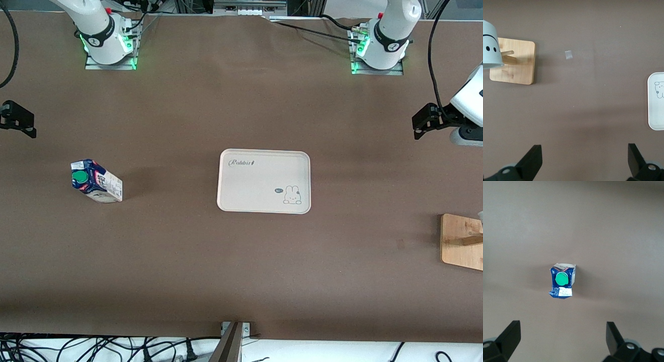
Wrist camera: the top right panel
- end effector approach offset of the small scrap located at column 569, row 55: 392 mm
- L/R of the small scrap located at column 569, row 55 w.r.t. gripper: left
